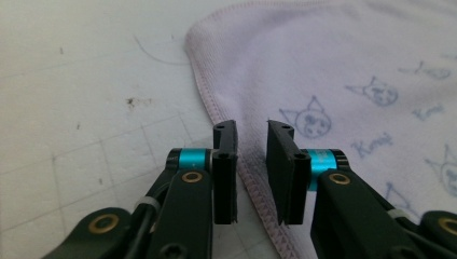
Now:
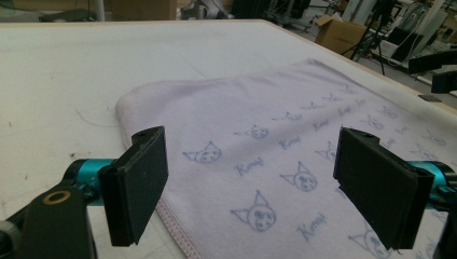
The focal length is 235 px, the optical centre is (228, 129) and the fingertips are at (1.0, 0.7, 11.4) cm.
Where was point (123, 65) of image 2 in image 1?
out of view
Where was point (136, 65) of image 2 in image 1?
out of view
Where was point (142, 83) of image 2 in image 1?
[224, 5]
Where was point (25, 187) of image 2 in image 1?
[77, 139]
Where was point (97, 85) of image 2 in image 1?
[163, 5]
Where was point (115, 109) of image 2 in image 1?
[186, 40]
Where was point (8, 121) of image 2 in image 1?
[58, 46]
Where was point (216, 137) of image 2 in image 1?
[321, 90]
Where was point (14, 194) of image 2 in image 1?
[65, 148]
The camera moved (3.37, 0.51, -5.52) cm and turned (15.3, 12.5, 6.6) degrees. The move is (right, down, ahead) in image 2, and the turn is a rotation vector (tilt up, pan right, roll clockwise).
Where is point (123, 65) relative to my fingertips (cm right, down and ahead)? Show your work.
Same point in image 1: out of view, so can't triangulate
Depth ≈ 27.0 cm
Right of the camera = (x - centre x) * depth / focal length = (123 - 228) * 27.0 / 235 = -12.1 cm
Down from the camera = (y - centre y) * depth / focal length = (65 - 129) * 27.0 / 235 = -7.4 cm
Offset = (right, down, depth) - fingertips = (-12.1, -7.4, 27.0) - (1.0, 0.7, 11.4) = (-13.1, -8.1, 15.6) cm
Would the fingertips close on that exact spot? no
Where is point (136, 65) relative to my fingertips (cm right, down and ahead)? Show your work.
Same point in image 1: out of view, so can't triangulate
Depth ≈ 27.7 cm
Right of the camera ≈ -11.0 cm
Down from the camera ≈ -7.6 cm
Offset = (right, down, depth) - fingertips = (-11.0, -7.6, 27.7) - (1.0, 0.7, 11.4) = (-12.0, -8.3, 16.3) cm
Would the fingertips close on that exact spot? no
